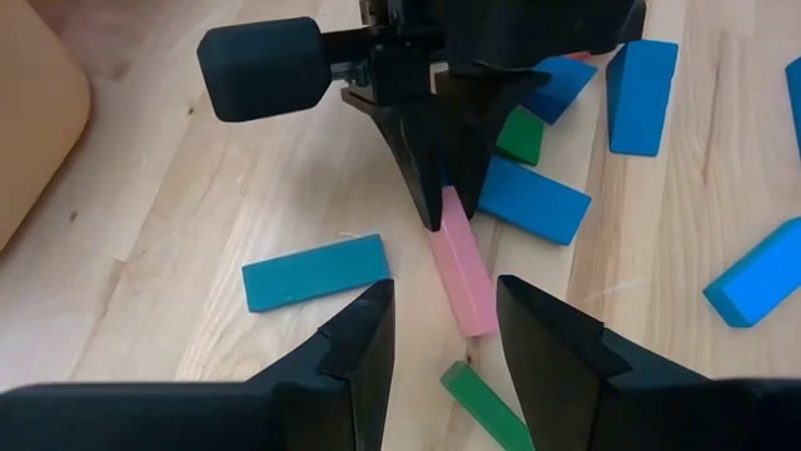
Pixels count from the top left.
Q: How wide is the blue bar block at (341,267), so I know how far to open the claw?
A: 23 mm
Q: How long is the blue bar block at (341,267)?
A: 71 mm
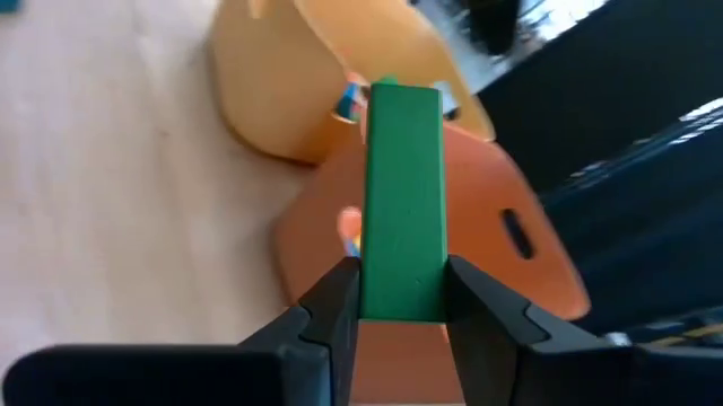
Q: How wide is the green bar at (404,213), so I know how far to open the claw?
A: 24 mm
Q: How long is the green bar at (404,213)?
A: 73 mm
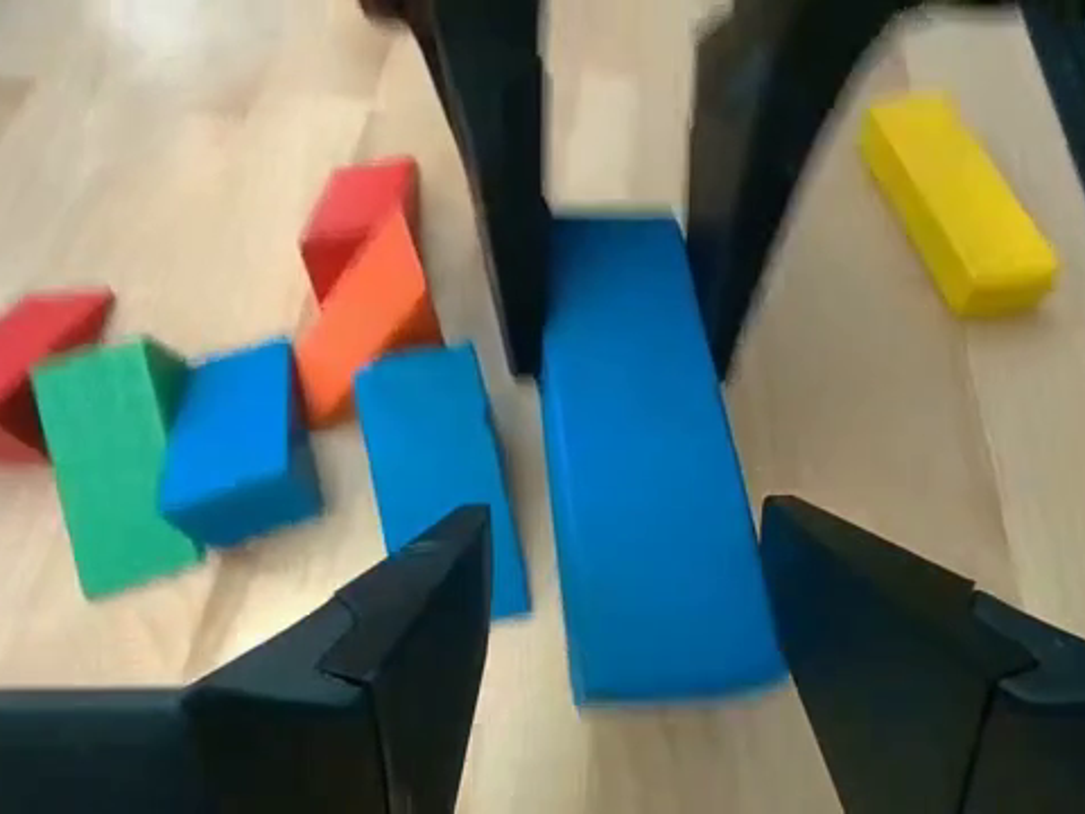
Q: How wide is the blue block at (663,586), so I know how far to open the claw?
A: 30 mm
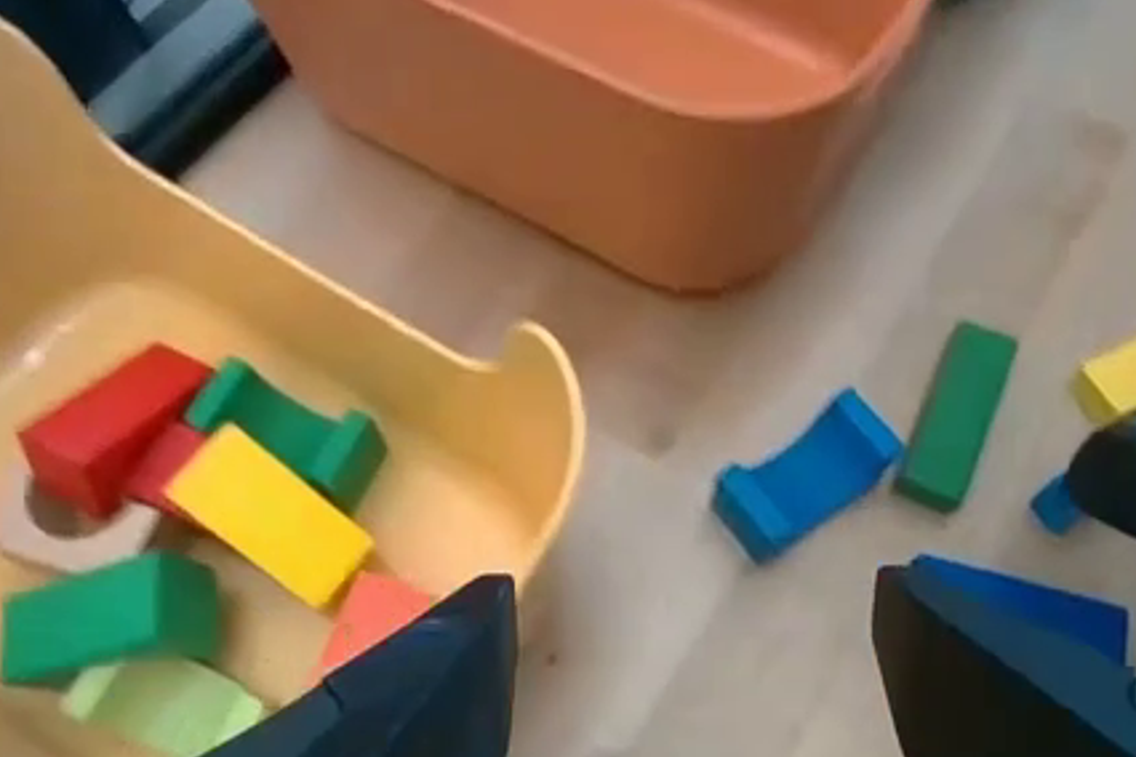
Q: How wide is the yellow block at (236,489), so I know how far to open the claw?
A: 30 mm
